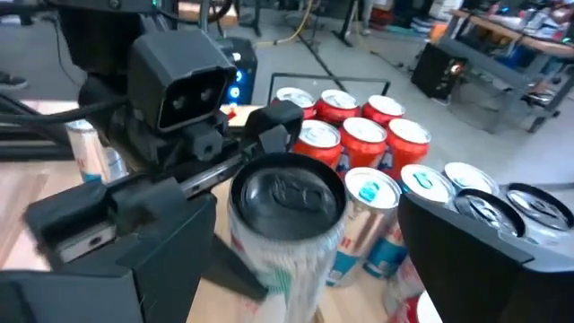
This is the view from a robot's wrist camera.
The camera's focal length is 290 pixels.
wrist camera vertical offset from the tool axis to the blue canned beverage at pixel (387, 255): 15.3 cm down
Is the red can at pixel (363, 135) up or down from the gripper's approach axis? down
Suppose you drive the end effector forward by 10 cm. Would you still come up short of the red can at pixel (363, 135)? yes
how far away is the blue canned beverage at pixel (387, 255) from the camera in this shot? 31.4 cm
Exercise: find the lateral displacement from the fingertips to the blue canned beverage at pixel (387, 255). 10.1 cm to the right
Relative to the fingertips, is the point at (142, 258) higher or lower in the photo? lower
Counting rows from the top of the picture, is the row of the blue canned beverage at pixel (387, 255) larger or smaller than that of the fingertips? larger
